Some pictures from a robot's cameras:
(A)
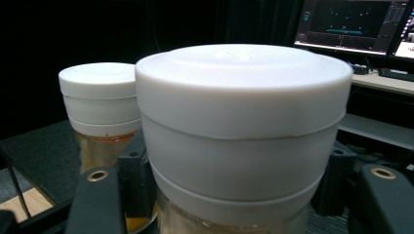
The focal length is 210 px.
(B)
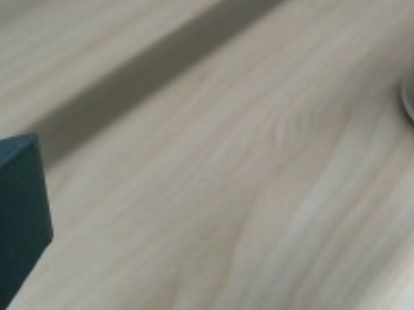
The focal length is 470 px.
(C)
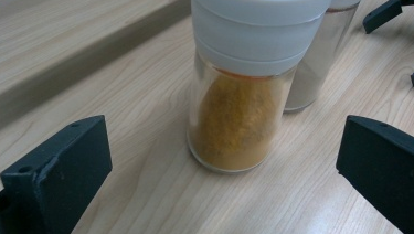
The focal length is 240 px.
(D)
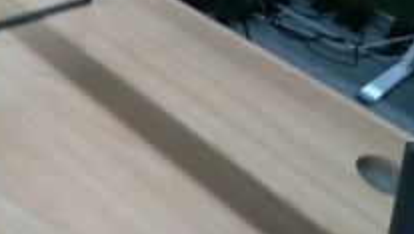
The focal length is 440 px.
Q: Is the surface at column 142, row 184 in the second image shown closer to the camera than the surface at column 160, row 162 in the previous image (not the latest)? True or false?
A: False
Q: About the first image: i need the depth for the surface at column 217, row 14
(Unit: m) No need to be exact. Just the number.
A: 1.5
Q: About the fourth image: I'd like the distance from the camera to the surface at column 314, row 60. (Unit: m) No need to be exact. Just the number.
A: 1.7
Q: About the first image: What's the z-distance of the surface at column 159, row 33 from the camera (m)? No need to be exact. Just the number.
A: 1.4
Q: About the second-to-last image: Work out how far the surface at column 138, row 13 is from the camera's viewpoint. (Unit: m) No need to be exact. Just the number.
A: 0.3
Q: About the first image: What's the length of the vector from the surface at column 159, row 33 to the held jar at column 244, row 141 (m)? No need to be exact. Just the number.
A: 1.5
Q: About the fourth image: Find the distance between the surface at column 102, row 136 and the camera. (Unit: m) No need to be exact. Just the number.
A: 0.3
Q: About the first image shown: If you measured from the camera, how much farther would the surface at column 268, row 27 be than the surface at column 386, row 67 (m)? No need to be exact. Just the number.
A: 0.3
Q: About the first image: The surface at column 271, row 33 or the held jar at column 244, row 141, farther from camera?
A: surface at column 271, row 33
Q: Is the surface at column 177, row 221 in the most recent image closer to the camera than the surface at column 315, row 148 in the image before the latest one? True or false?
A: False
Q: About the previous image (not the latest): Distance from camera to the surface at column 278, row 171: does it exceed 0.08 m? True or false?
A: True
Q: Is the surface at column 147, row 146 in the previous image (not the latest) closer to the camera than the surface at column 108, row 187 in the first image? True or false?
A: False
